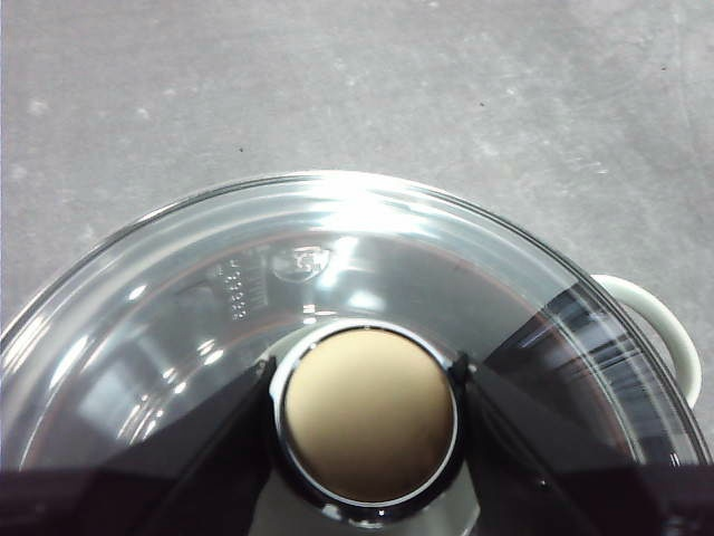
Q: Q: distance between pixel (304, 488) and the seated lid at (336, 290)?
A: 127 mm
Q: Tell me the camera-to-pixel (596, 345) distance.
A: 198 mm
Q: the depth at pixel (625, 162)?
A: 442 mm
